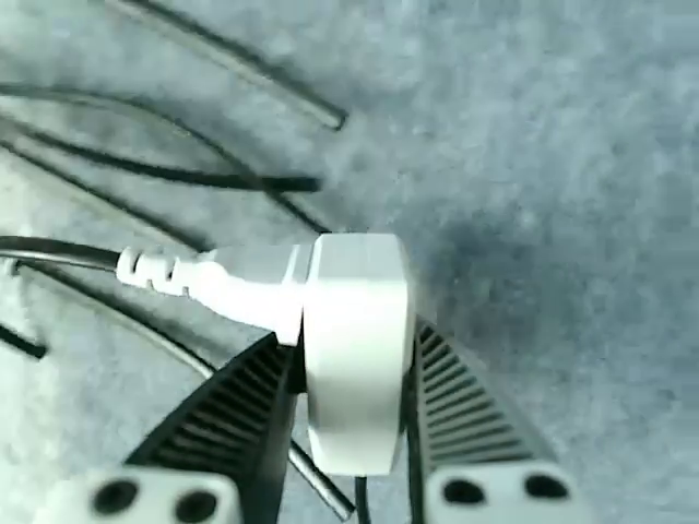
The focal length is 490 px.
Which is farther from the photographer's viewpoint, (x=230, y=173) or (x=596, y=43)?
(x=230, y=173)

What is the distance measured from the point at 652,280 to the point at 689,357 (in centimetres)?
2.6

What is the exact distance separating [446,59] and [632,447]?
0.406 ft

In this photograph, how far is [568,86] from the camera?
0.378ft

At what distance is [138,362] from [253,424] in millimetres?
92

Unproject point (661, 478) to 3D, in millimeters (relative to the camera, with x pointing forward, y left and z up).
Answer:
(149, -95, -66)

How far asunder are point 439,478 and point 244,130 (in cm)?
9.8

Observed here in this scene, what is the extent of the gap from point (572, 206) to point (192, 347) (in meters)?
0.121

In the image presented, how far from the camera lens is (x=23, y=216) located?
0.153 meters

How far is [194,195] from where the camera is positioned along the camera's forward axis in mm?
141

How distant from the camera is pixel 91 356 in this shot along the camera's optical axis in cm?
16.9

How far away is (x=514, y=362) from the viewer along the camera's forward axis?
0.144m

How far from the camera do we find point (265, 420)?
3.67 inches

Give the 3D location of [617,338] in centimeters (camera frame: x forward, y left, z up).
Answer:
(13.6, -7.4, -2.1)

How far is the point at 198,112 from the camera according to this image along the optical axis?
13.2cm

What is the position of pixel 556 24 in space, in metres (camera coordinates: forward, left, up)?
(0.111, -0.046, 0.053)

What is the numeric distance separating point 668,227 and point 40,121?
0.559 feet

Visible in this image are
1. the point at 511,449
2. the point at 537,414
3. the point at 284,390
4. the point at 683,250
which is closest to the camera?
the point at 511,449

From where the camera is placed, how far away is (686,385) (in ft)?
0.451

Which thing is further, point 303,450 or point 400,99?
point 303,450

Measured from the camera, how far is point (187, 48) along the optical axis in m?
0.126

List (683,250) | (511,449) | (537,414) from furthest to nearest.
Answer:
(537,414) > (683,250) > (511,449)

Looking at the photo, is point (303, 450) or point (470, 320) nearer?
point (470, 320)
